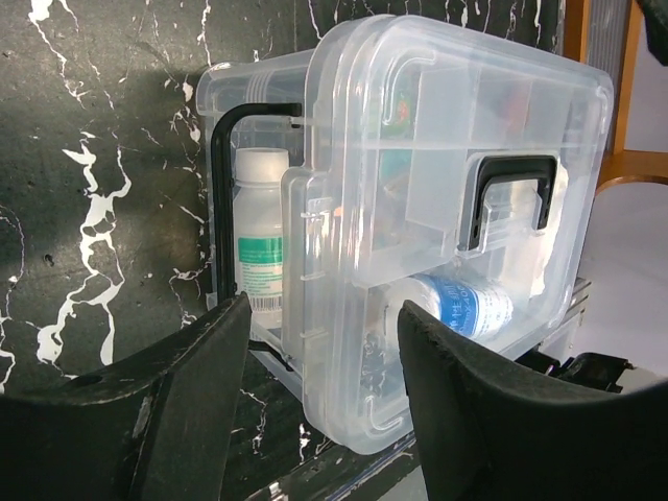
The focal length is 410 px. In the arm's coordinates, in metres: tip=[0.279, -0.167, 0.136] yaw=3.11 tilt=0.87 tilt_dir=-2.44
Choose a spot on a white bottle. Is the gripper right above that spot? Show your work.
White bottle: pixel (261, 167)
Spot straight below the gripper: (321, 305)
Offset right in the picture ≈ 0.028 m (as if seen from straight overhead; perspective puts the point's pixel left of the landing spot)
Offset up in the picture ≈ 0.040 m
Picture right, in the arm's axes = (cos(yaw), sin(yaw)) = (cos(3.11), sin(3.11)) = (-1.000, 0.032)
Picture up, in the arm's axes = (-sin(yaw), cos(yaw)) = (-0.032, -1.000)
Move = offset right * picture right + offset up * picture up = 0.028 * (-1.000, 0.032) + 0.040 * (-0.032, -1.000) = (-0.029, -0.039) m
Target = tip + move = (0.279, -0.167) + (-0.029, -0.039) = (0.250, -0.206) m
Length of the move = sqrt((-0.029)^2 + (-0.039)^2) = 0.049 m
Lined up (within 0.02 m)? 0.049 >= 0.02, so no
